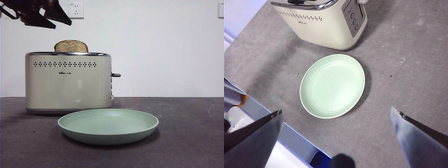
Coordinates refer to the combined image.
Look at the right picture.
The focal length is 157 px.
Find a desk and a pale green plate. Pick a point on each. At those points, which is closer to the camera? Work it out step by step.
Desk: at (405, 69), depth ~ 40.8 cm
Pale green plate: at (333, 86), depth ~ 46.1 cm
Depths: 40.8 < 46.1
Closer to the camera: desk
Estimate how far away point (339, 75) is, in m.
0.468
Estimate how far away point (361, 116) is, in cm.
39.8
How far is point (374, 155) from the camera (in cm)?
35.2
